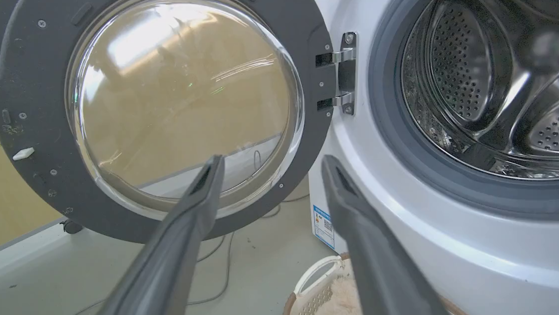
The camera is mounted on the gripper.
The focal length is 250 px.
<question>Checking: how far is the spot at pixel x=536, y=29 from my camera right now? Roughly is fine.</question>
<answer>475 millimetres</answer>
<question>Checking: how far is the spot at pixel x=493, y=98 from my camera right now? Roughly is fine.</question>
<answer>578 millimetres</answer>
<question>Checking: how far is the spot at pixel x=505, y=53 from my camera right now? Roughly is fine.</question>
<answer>525 millimetres</answer>
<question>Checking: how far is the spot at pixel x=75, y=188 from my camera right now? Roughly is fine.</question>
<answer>306 millimetres</answer>
